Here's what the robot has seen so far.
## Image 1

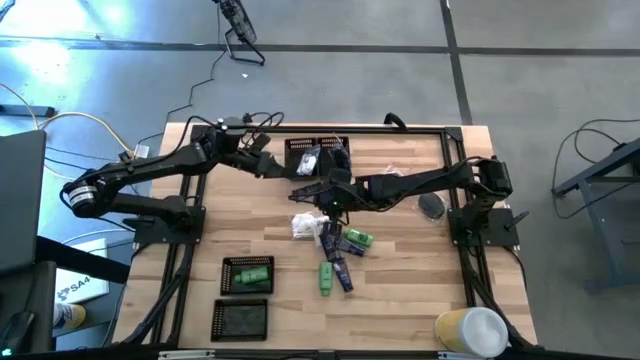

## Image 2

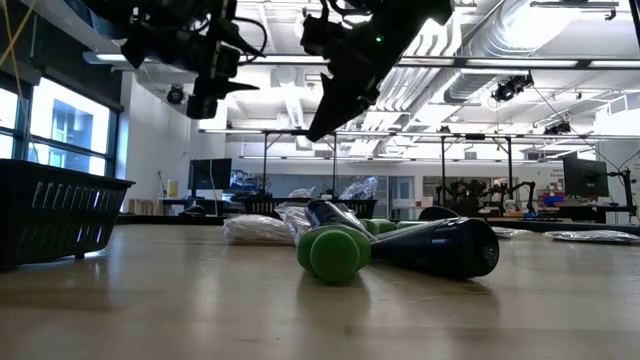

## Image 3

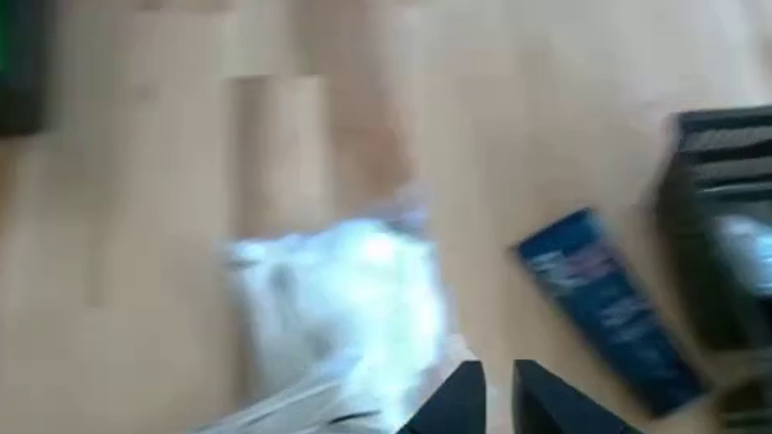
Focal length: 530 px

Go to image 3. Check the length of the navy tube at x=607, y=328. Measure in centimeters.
About 10.1 cm

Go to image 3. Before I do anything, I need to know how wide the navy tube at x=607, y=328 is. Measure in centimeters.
About 3.5 cm

